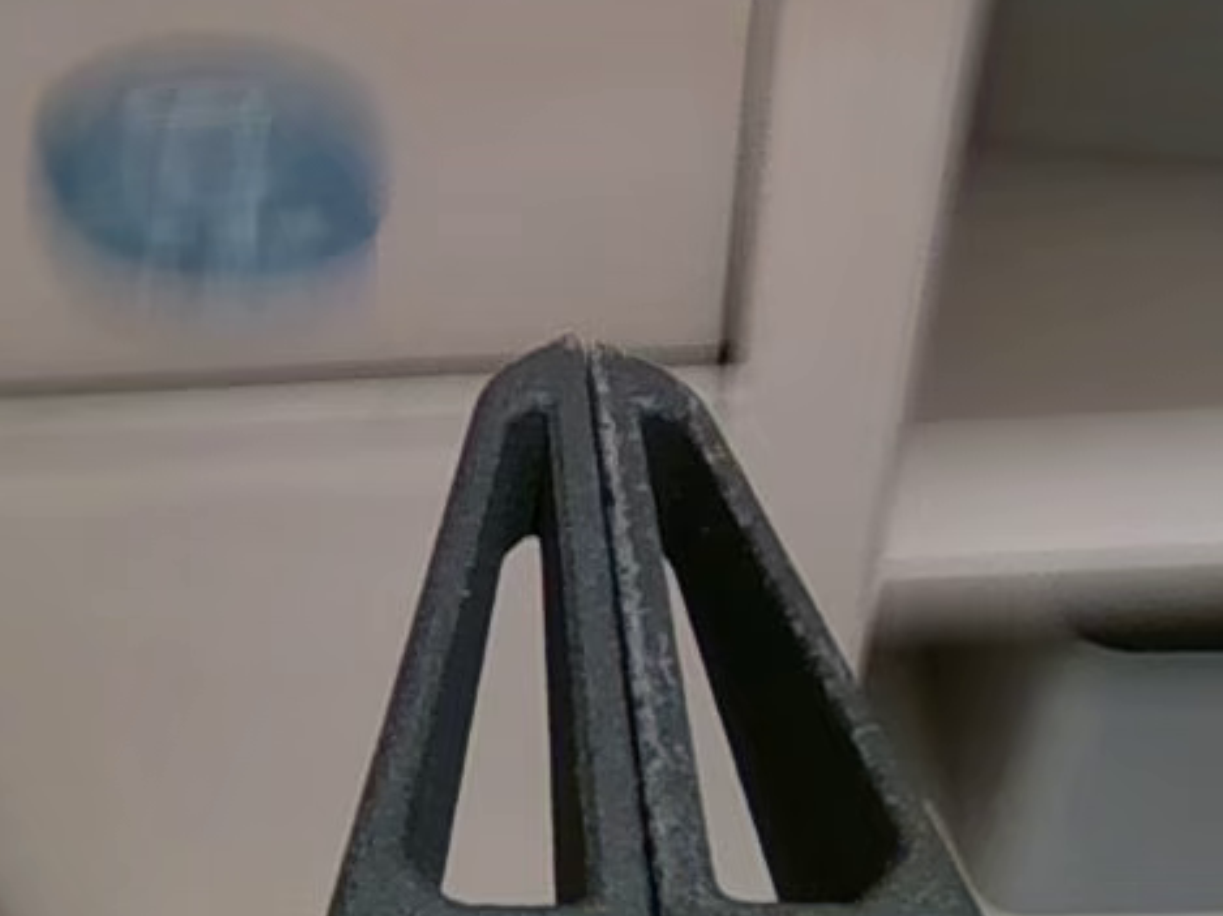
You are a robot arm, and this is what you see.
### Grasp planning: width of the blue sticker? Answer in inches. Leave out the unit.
3.9

